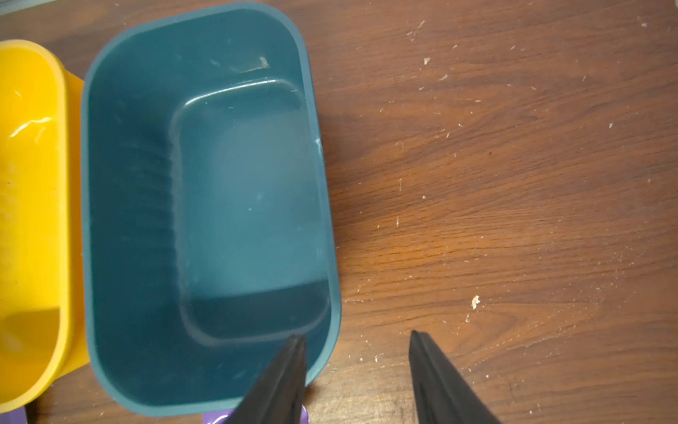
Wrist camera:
1. Any idea how far the surface at (x=428, y=239) is from the surface at (x=405, y=347)?
1. 42mm
2. 10mm
3. 21mm
4. 86mm
4
2. Any idea how far the surface at (x=91, y=150) is from the surface at (x=497, y=177)?
1. 541mm
2. 311mm
2
3. Any idea how far the surface at (x=618, y=143) is from the surface at (x=128, y=173)?
1. 407mm
2. 626mm
1
4. Looking at this photo, is the surface at (x=497, y=177) or the surface at (x=89, y=320) farther from where the picture was taken?
1. the surface at (x=497, y=177)
2. the surface at (x=89, y=320)
1
5. What is the depth value of the surface at (x=428, y=239)?
1. 435mm
2. 207mm
2
